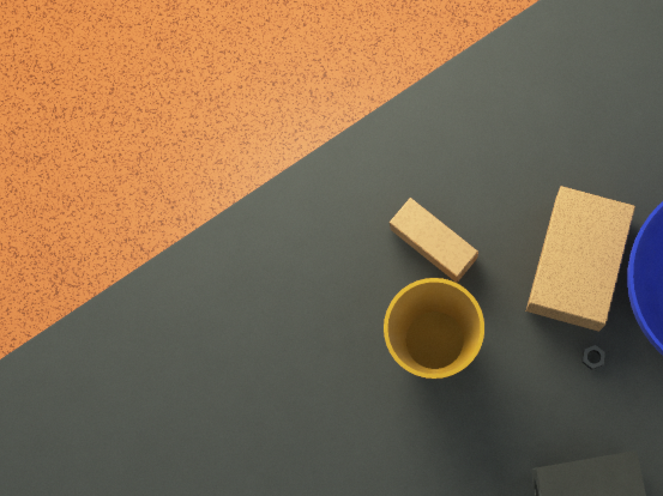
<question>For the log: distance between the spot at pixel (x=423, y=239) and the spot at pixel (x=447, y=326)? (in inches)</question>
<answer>3</answer>
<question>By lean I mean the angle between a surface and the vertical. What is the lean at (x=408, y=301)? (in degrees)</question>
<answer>9</answer>
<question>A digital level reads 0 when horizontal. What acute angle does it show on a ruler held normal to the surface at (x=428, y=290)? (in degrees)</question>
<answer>9</answer>
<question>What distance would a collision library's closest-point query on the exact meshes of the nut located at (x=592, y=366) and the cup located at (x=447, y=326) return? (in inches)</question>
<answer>3</answer>
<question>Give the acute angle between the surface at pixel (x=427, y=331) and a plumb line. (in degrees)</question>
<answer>90</answer>
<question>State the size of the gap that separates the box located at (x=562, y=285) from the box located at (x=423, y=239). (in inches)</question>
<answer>2</answer>
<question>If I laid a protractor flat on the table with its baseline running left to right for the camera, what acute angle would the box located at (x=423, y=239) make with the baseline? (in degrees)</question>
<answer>40</answer>
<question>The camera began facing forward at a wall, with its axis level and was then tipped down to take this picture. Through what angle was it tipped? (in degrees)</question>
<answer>77</answer>
